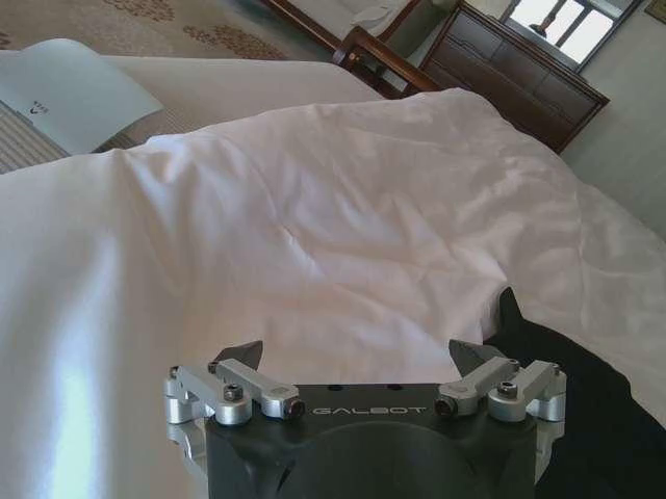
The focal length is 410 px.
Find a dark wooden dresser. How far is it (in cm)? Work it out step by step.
Pixel: (477, 56)
Edges: (439, 35), (587, 122)
Span in pixels = √((587 − 439)² + (122 − 35)²) = 172 px
True span ≈ 108.8 cm
Depth = focal length × true span ÷ span in pixels = 410 × 108.8 ÷ 172 = 259.3 cm
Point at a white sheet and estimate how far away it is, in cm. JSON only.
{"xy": [350, 236], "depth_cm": 40.2}
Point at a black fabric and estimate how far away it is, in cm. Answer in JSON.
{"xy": [609, 456], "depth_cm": 34.5}
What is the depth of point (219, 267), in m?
0.29
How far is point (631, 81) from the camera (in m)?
2.70
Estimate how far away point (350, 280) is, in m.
0.36
